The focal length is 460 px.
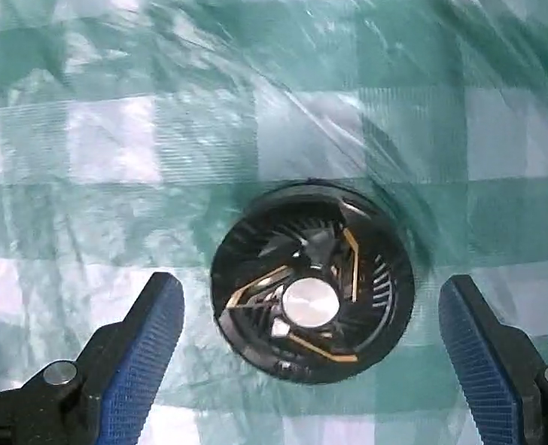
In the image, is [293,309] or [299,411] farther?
[299,411]

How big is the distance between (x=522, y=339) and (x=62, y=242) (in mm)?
153

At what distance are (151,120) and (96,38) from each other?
0.118 feet

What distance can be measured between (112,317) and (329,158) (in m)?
0.10

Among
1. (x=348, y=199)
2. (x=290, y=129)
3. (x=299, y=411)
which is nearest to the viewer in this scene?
(x=348, y=199)

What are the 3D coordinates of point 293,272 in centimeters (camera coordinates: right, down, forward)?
(0.5, 1.3, 12.5)

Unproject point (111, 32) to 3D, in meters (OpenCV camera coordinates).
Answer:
(-0.057, -0.063, 0.142)

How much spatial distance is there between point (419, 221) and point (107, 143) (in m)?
0.11

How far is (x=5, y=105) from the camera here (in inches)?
6.05

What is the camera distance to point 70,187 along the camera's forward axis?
15.8 centimetres

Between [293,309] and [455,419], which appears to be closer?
[293,309]

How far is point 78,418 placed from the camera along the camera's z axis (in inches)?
2.81

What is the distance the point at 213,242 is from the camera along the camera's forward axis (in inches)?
6.11

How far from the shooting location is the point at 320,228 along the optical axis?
0.12 meters

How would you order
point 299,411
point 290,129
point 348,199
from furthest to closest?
point 299,411, point 290,129, point 348,199

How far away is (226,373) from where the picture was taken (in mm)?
166

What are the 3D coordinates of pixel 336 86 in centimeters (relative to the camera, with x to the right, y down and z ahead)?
(1.9, -4.2, 13.9)

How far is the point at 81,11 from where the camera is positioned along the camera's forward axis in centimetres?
14.2

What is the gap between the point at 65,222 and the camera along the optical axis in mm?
161

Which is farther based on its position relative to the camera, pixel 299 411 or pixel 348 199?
pixel 299 411

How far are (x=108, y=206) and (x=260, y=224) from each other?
64 mm

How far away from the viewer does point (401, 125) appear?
0.14 m

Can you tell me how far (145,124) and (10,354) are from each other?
12.4cm
